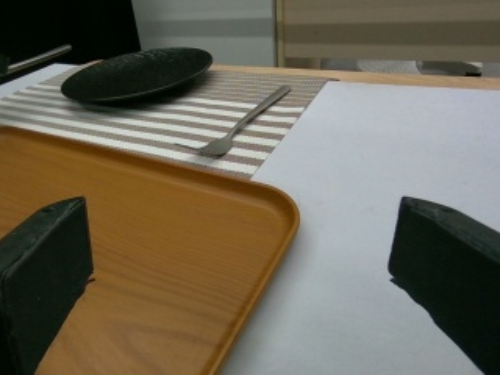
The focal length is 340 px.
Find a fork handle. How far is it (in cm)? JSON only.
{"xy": [283, 89], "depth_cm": 38.6}
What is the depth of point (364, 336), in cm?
15.1
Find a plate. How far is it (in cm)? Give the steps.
Position in the image: (132, 75)
Edges: (61, 90), (211, 60)
Apparent size = sqrt((211 - 61)^2 + (90 - 60)^2) = 153 px
Real size: about 20.2 cm
Distance = focal length * real size / apparent size = 340 * 20.2 / 153 = 44.9 cm
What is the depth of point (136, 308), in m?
0.175
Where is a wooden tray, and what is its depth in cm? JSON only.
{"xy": [194, 228], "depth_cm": 21.8}
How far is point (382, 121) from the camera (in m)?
0.304
